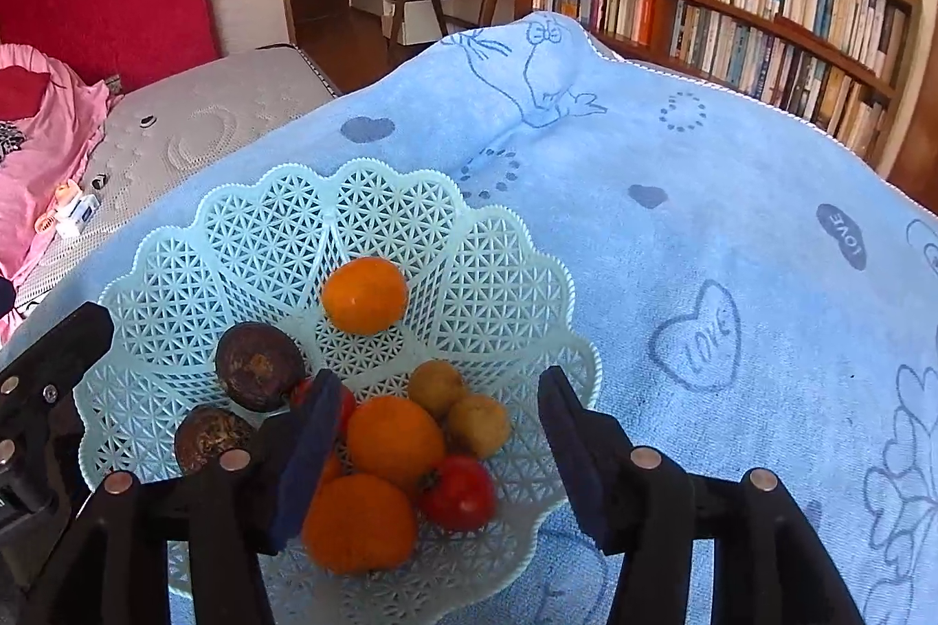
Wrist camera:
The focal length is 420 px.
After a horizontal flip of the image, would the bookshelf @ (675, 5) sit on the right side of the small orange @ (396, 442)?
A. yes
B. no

B

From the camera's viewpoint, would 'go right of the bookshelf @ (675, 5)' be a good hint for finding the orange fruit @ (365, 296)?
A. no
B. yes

A

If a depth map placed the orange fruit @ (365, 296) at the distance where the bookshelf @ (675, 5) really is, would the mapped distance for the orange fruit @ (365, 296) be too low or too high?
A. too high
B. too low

A

